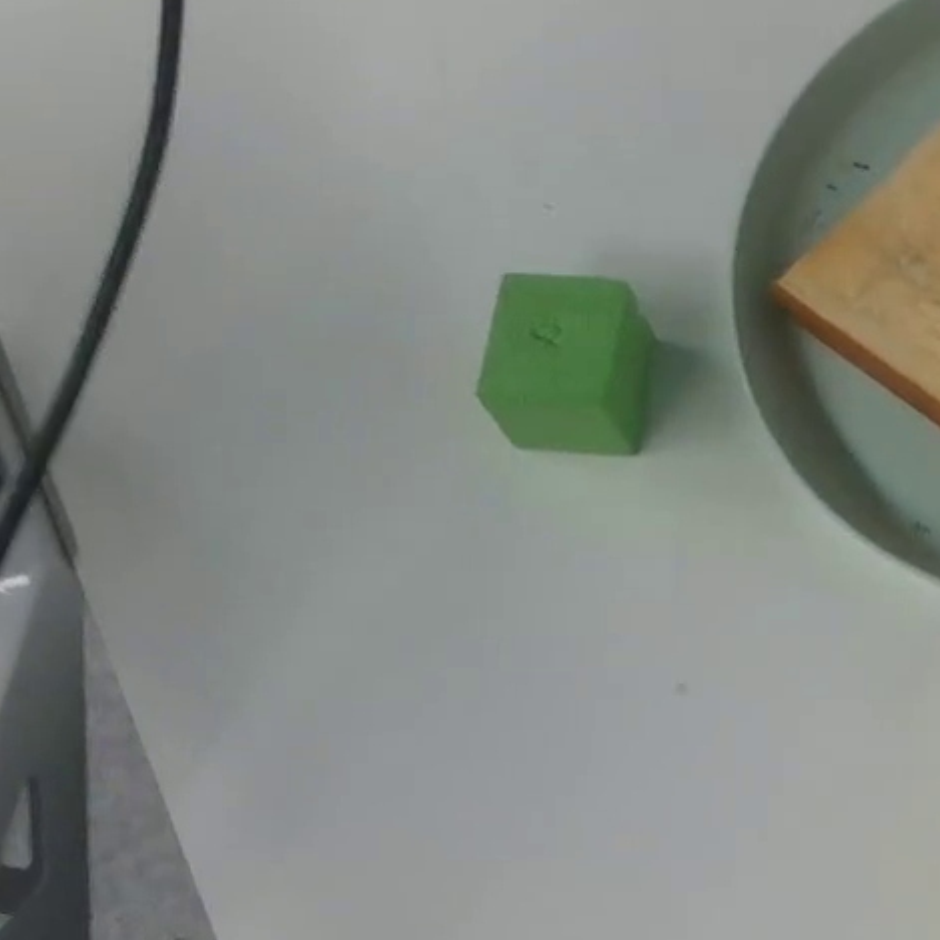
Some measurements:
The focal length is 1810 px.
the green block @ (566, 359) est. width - 1.8 in
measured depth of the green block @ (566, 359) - 17.7 in
